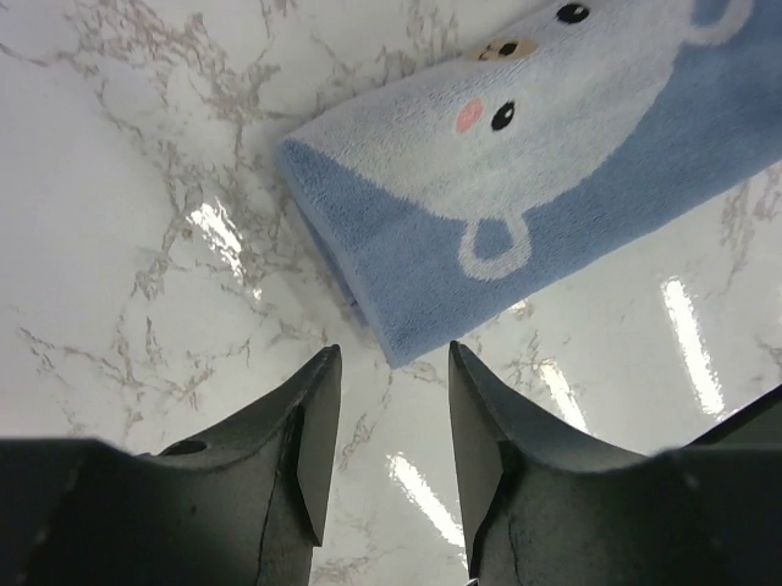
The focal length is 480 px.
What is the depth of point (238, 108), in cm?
20.6
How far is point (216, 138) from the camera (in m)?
0.208
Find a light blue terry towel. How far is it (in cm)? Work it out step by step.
Location: (466, 183)
Opposite edges: (504, 31), (612, 248)
Size in pixels = √((612 - 504)² + (248 - 31)²) = 242 px
Real size ≈ 11.6 cm
Distance = focal length × real size / size in pixels = 480 × 11.6 / 242 = 23.0 cm
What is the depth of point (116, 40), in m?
0.188
